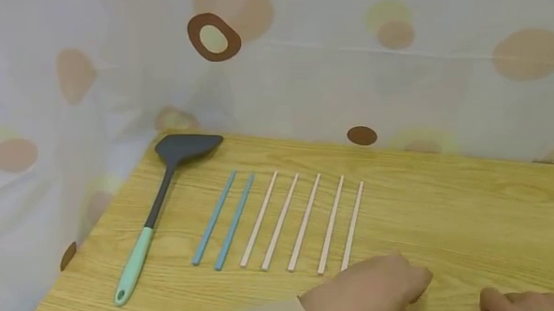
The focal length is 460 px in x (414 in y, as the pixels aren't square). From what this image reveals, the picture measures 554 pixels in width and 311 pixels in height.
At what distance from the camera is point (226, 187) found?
2.159ft

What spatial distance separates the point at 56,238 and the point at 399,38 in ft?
1.58

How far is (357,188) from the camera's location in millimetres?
623

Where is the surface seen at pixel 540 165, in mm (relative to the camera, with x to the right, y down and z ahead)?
(364, 16, 612)

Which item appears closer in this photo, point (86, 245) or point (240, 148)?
point (86, 245)

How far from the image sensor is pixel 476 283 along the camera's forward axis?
498 millimetres

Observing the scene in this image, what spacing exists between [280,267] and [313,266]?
3.8cm

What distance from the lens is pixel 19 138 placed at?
489mm

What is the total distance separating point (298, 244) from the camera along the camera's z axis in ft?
1.87

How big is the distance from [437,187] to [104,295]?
0.44m

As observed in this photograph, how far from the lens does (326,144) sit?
68.6 cm

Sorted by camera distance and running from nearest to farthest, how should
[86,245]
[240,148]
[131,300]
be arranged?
[131,300], [86,245], [240,148]

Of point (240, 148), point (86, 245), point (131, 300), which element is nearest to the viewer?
point (131, 300)

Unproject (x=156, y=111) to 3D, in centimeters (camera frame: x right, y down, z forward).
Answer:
(-18.1, -7.3, 72.0)

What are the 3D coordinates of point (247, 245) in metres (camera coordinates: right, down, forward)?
(-0.035, 0.125, 0.580)

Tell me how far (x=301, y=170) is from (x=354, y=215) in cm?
11.2

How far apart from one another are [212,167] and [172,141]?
0.09 m

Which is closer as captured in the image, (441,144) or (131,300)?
(131,300)

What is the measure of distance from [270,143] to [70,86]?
28.2 centimetres

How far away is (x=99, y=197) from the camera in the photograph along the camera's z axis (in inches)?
26.12

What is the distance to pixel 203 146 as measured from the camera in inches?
28.43

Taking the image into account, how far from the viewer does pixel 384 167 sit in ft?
2.12
